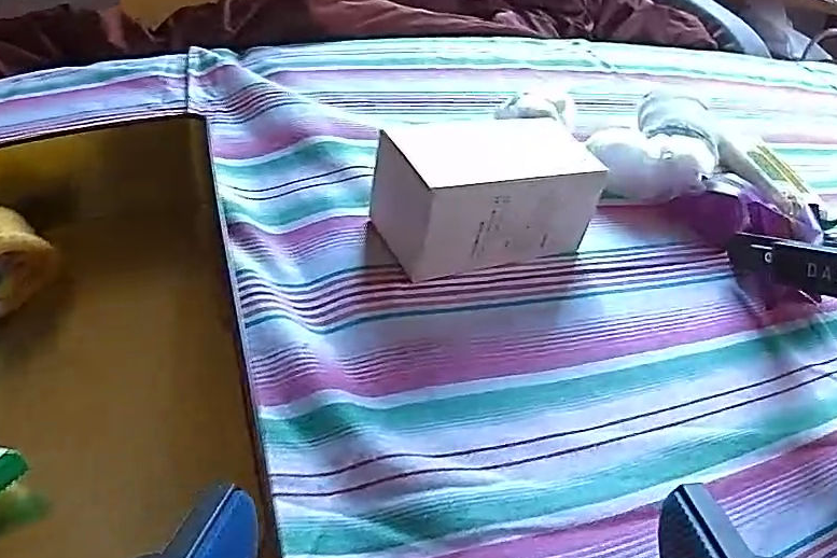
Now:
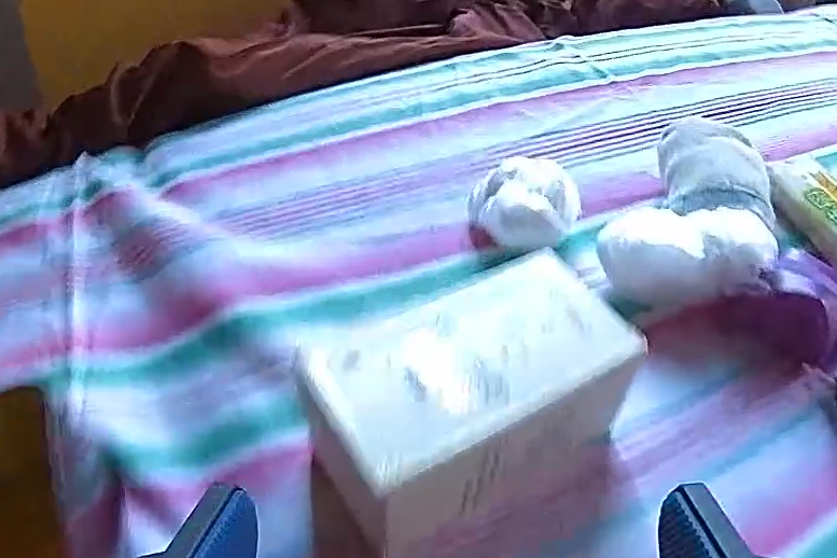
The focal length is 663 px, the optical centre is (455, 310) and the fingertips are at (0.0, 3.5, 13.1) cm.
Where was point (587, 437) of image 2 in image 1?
[562, 247]
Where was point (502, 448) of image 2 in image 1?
[506, 206]
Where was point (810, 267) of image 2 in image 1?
[739, 184]
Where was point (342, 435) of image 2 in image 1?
[403, 153]
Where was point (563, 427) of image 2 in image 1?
[548, 219]
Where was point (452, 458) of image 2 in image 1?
[476, 184]
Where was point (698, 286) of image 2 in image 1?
[653, 181]
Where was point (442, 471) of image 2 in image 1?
[468, 190]
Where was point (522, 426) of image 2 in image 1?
[523, 191]
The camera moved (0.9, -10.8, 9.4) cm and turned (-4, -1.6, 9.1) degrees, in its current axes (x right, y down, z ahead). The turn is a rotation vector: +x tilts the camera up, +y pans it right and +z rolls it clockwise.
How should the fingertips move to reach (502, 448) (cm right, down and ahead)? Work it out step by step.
Same point in image 1: (506, 206)
Lens distortion: small
With the camera's turn undone = (506, 206) rotated by (4, 1.6, -9.1) degrees = (504, 149)
Parallax in y = 149 − 448 = -299 px
Pixels from centre = 149 − 310 = -161 px
Depth = (focal length × move down − pixels from centre × move ahead) ÷ parallax = (663 × (-10.8) − (-161) × 9.4) ÷ (-299) = (-7160.4 − (-1513.4)) ÷ (-299) = -5647 ÷ (-299) = 18.9 cm
Right of the camera = (x − centre x) × depth ÷ focal length = (502 − 455) × 18.9 ÷ 663 = 1.3 cm
Down from the camera = (y − centre y) × depth ÷ focal length = (448 − 310) × 18.9 ÷ 663 = 3.9 cm
Offset = (right, down, depth) − fingertips = (1.3, 3.9, 18.9) − (0.0, 3.5, 13.1) = (1.3, 0.4, 5.8) cm
Between the fingers? no
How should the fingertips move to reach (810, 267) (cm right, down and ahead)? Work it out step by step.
Same point in image 1: (739, 184)
Lens distortion: too large to triangulate
Depth by eye ≈ 25.8 cm
Right of the camera ≈ 15.4 cm
Down from the camera ≈ -1.8 cm
Offset = (right, down, depth) − fingertips = (15.4, -1.8, 25.8) − (0.0, 3.5, 13.1) = (15.4, -5.3, 12.7) cm
Between the fingers? no
